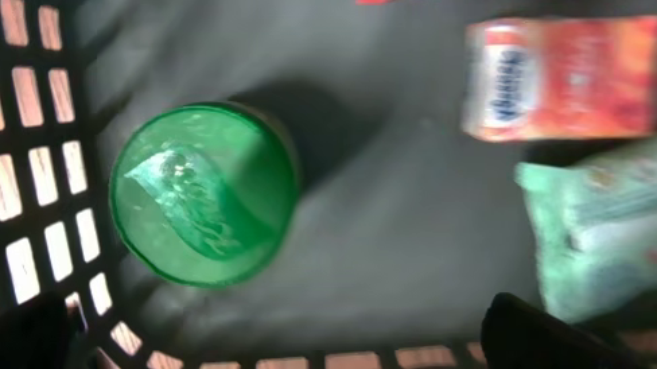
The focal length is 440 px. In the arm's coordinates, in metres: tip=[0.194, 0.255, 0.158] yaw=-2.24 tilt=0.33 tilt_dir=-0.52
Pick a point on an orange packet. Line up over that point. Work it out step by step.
Orange packet: pixel (567, 73)
Going straight down, the gripper lands at: (277, 237)
Gap right in the image ≈ 0.123 m
Gap up in the image ≈ 0.062 m
Image right, in the arm's axes = (cos(yaw), sin(yaw)) = (cos(-2.24), sin(-2.24)) = (-0.620, -0.784)
Image up, in the arm's axes = (-sin(yaw), cos(yaw)) = (0.784, -0.620)
Move = gap right × image right + gap up × image up = 0.123 × (-0.620, -0.784) + 0.062 × (0.784, -0.620) = (-0.028, -0.135) m
Goal = tip + move = (0.194, 0.255) + (-0.028, -0.135) = (0.166, 0.120) m
Distance to move = √((-0.028)² + (-0.135)²) = 0.138 m
Lined up before moving (within 0.02 m)? 0.138 ≥ 0.02, so no
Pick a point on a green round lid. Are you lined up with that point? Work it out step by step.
Green round lid: pixel (205, 183)
Going straight down, the gripper lands at: (277, 237)
Gap right in the image ≈ -0.026 m
Gap up in the image ≈ 0.019 m
Image right, in the arm's axes = (cos(yaw), sin(yaw)) = (cos(-2.24), sin(-2.24)) = (-0.620, -0.784)
Image up, in the arm's axes = (-sin(yaw), cos(yaw)) = (0.784, -0.620)
Move = gap right × image right + gap up × image up = -0.026 × (-0.620, -0.784) + 0.019 × (0.784, -0.620) = (0.031, 0.009) m
Goal = tip + move = (0.194, 0.255) + (0.031, 0.009) = (0.225, 0.264) m
Distance to move = √(0.031² + 0.009²) = 0.032 m
Lined up (within 0.02 m)? 0.032 ≥ 0.02, so no
